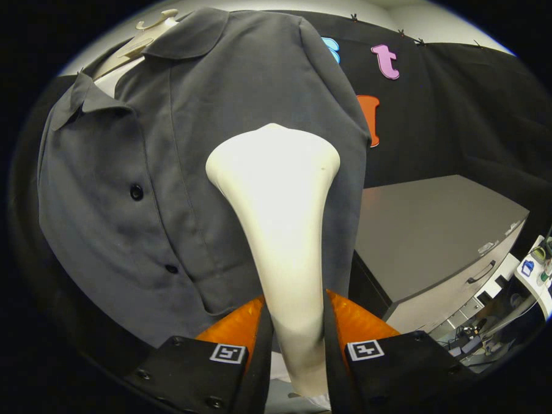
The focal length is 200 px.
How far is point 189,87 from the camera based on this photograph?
15.2 cm

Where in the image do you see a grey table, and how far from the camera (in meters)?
[432,235], 0.264 meters

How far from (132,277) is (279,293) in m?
0.222

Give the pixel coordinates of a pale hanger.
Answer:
[148, 36]

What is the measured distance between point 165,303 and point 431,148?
1619mm

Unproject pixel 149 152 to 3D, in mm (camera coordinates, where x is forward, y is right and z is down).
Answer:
(167, -130, -64)

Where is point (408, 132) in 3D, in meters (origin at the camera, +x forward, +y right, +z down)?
(0.972, 0.816, -0.554)

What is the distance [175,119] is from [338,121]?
0.561 feet

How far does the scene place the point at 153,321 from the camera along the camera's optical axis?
0.761ft

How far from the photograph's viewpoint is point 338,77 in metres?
0.176

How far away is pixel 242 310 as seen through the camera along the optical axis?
10.5cm

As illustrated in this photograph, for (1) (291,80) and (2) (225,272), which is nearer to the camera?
(1) (291,80)

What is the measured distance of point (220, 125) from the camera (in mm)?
177

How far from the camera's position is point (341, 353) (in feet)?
0.191

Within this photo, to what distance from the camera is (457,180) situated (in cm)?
44.4

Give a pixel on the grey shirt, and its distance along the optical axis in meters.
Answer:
[169, 168], 0.179 meters

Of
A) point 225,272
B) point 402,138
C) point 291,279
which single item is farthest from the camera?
point 402,138

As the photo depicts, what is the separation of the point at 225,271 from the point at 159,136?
192 millimetres

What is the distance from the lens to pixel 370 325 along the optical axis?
0.077 meters

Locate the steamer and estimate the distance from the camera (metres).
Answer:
(279, 229), 0.111 metres

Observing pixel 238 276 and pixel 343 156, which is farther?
pixel 238 276
